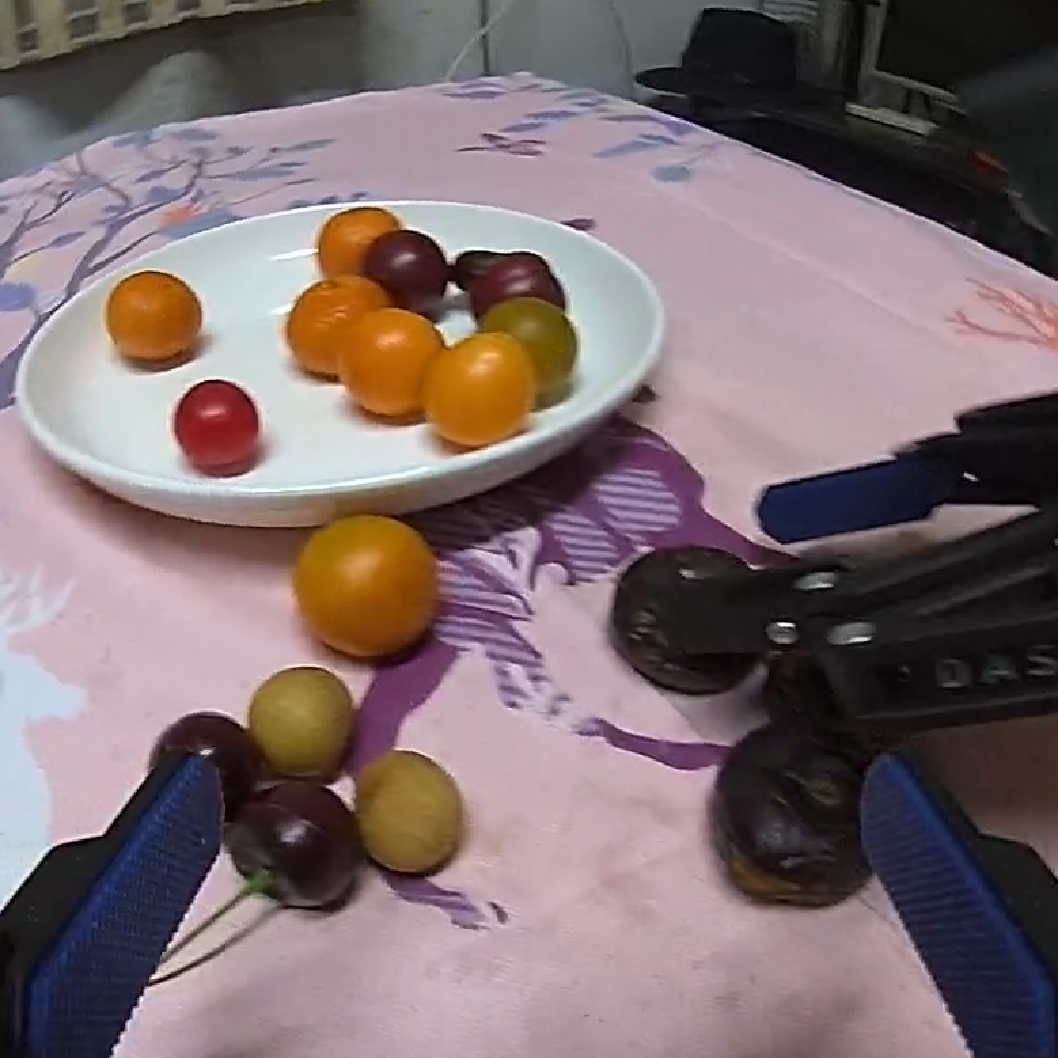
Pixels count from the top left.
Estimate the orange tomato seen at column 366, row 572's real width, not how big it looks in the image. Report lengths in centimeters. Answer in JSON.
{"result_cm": 3.7}
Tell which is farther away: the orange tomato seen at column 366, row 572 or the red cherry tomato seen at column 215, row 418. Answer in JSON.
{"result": "red cherry tomato"}
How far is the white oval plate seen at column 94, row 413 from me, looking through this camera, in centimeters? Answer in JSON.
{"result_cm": 29.0}
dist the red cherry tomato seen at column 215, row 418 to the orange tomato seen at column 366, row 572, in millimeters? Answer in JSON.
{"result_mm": 91}
